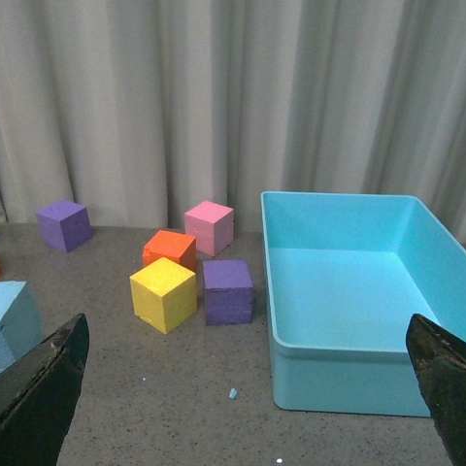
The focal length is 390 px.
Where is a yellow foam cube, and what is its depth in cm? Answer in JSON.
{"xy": [163, 288], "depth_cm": 45.4}
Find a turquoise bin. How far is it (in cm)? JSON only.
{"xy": [357, 262], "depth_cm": 61.1}
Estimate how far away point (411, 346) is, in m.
0.098
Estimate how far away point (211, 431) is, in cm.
36.5
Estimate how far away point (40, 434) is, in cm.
7.6
